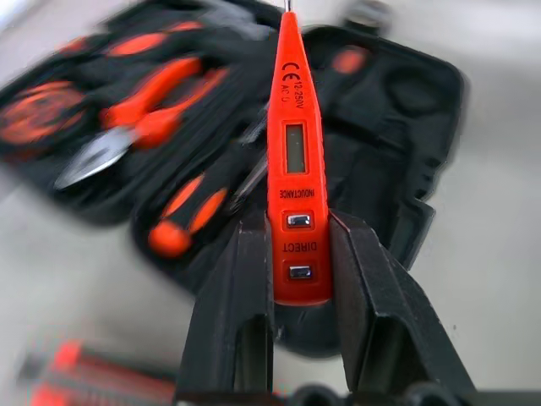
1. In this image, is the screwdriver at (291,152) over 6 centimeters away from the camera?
Yes.
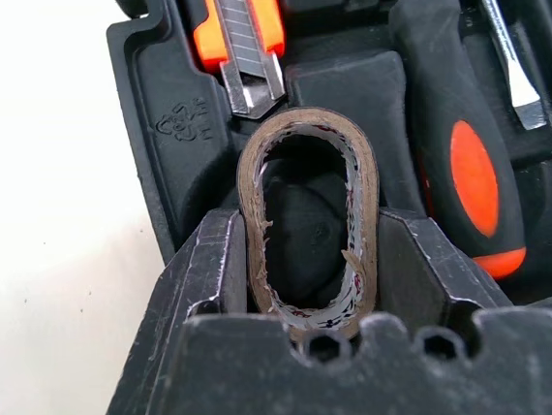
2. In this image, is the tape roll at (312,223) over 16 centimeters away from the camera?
No.
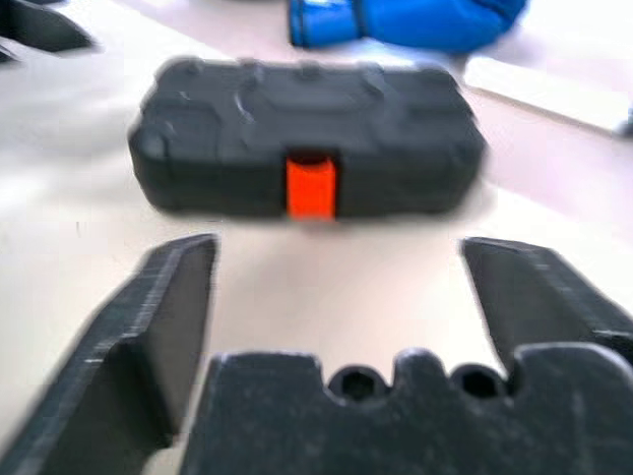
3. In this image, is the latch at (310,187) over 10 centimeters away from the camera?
Yes.
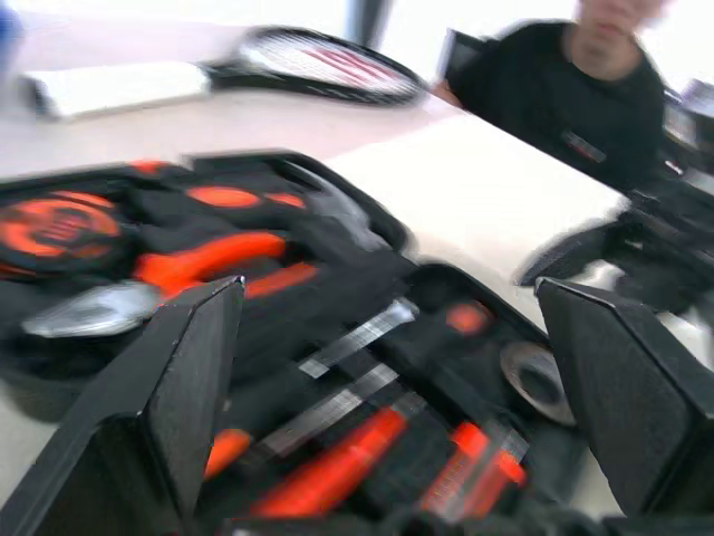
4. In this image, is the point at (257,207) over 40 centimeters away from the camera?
No.
